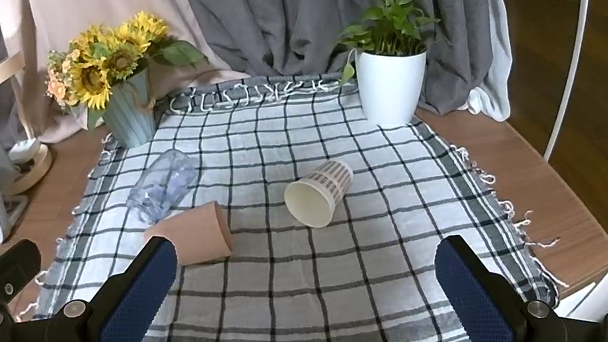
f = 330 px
To push the paper cup seen at [320, 192] toward the pink cup seen at [194, 231], should I put my hand on the left or right side of the paper cup seen at [320, 192], as seen from the camera? Return JSON.
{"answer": "right"}
If x increases rightward in the image, is the image x of the paper cup seen at [320, 192] minus the image x of the pink cup seen at [194, 231] negative or positive? Return JSON.
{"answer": "positive"}
